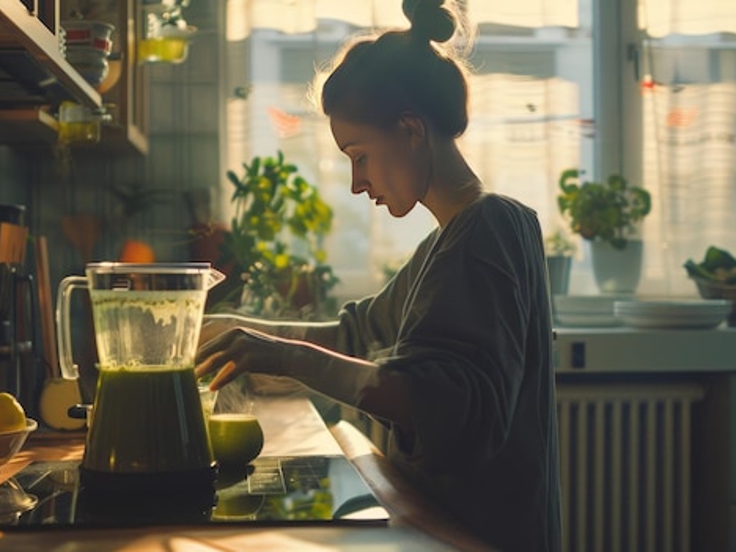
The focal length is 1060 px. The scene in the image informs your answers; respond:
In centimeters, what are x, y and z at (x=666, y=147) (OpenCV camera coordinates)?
(82, -36, 296)

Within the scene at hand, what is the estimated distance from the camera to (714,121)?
2.98 m

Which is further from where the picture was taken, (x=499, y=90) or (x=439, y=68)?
(x=499, y=90)

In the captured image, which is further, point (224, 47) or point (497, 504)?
point (224, 47)

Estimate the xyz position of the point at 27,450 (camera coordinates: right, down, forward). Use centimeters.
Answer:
(-46, 24, 144)

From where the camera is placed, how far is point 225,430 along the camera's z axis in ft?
4.17

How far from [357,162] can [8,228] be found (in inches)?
23.5

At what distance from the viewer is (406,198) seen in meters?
1.44

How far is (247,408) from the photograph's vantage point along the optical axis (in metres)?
1.73

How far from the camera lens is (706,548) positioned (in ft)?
8.89

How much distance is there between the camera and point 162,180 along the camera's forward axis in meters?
2.80

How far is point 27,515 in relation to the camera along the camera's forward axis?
3.28 feet

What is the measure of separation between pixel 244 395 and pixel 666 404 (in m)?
1.30

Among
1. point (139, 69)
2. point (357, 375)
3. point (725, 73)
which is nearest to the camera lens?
point (357, 375)

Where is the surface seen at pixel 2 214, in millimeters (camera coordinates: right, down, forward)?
(-594, -100, 1714)

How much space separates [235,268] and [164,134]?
503mm

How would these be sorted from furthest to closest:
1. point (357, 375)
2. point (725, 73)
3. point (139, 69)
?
point (725, 73) → point (139, 69) → point (357, 375)

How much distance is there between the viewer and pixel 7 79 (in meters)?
1.49

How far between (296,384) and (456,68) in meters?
0.90

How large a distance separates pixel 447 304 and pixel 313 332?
0.58 metres

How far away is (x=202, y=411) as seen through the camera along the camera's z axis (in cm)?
114

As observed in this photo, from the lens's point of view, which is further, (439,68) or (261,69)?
(261,69)

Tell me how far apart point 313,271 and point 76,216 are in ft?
2.12
